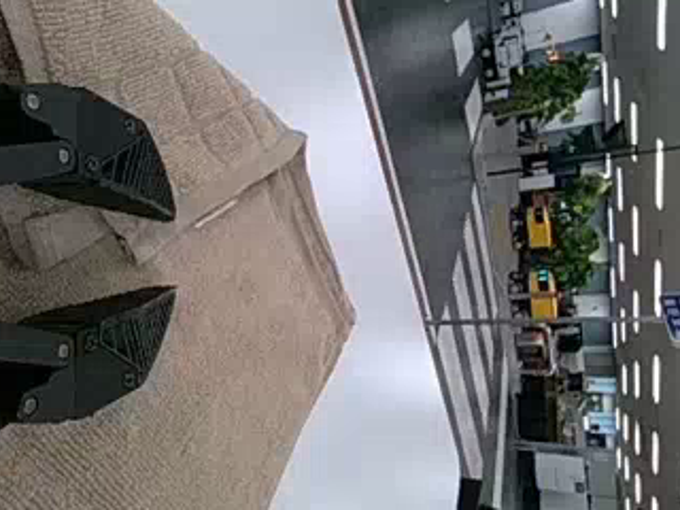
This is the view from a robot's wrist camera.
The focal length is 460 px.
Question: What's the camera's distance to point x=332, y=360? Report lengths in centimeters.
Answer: 35.8 cm

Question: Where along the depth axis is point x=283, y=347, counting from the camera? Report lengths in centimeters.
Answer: 30.5 cm

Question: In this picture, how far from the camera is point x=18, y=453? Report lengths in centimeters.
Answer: 16.0 cm

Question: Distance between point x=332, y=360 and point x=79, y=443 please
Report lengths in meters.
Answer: 0.201 m

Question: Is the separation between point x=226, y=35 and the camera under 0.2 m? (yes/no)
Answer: no

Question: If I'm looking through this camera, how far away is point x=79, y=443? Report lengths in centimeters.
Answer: 18.3 cm

